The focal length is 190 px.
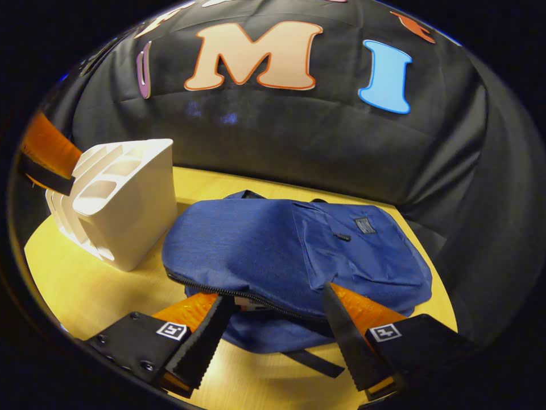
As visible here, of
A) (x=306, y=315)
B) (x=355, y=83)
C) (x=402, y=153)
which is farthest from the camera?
(x=402, y=153)

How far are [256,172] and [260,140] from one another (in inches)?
4.88

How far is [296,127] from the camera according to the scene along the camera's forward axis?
0.470m

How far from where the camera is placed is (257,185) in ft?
1.869

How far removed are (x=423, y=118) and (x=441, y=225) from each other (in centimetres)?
49.5

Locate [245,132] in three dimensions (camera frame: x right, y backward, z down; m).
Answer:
(-0.085, -0.505, -0.247)

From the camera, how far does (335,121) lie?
1.425 feet

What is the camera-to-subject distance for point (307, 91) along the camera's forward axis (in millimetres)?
394

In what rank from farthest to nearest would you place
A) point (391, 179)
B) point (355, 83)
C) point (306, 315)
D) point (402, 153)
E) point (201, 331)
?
point (391, 179) > point (402, 153) > point (355, 83) > point (306, 315) > point (201, 331)

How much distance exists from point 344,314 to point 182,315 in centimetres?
9.9

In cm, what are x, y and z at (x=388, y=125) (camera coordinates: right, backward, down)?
(32.5, -40.2, -26.5)

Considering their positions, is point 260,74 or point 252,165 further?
point 252,165

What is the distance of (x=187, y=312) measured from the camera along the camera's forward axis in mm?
86

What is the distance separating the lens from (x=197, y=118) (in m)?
0.494

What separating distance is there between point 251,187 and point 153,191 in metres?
0.333

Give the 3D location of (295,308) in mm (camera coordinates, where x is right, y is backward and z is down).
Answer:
(19, -139, 106)

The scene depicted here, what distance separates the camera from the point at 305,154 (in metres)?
0.517

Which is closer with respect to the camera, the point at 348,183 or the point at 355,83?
the point at 355,83

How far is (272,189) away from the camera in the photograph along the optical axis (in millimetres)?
556

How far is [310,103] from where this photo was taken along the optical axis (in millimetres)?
415

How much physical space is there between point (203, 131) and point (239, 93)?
18.9 cm

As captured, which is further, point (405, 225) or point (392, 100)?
point (405, 225)

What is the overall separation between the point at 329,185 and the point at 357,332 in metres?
0.543
